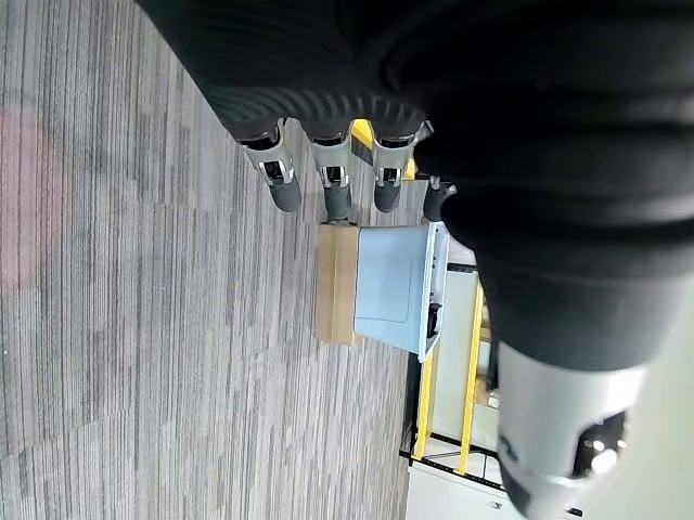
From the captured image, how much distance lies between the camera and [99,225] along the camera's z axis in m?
0.53

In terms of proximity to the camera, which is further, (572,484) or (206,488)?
(206,488)

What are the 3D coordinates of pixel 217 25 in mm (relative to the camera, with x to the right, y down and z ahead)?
(-25, -46, 61)

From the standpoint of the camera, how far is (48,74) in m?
0.44

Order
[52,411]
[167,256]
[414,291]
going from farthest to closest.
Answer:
1. [414,291]
2. [167,256]
3. [52,411]

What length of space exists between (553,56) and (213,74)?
0.215 feet

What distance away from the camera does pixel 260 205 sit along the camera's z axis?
2.719ft

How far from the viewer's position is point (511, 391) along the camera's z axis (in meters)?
0.07

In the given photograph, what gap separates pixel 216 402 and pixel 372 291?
0.51 metres

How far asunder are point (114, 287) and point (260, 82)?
0.62 metres

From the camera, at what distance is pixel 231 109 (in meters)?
0.09

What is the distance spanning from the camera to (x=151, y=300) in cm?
62.5

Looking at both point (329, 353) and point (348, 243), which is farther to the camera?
point (329, 353)

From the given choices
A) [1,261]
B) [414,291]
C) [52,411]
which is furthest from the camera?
[414,291]

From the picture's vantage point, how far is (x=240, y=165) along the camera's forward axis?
0.75m

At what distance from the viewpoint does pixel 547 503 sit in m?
0.07

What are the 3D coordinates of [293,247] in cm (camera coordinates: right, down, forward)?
(-17.5, -9.2, 96.8)

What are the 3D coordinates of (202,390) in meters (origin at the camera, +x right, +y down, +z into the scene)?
(-0.344, 0.252, 0.770)

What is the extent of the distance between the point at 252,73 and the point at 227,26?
0.01m

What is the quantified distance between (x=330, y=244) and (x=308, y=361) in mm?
406

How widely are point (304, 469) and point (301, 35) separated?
1.42m

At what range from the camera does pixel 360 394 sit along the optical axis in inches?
63.57

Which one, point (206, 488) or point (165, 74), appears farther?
point (206, 488)
